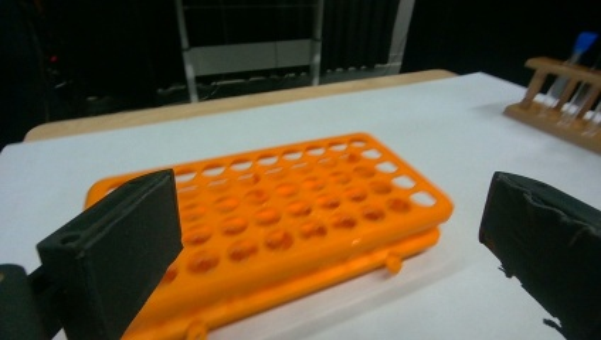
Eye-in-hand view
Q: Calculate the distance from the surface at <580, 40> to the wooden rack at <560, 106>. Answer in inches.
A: 4.3
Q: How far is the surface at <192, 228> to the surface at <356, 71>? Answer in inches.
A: 99.9
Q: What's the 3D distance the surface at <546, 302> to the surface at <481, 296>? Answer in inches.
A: 7.0
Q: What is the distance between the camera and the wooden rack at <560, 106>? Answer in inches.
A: 17.9
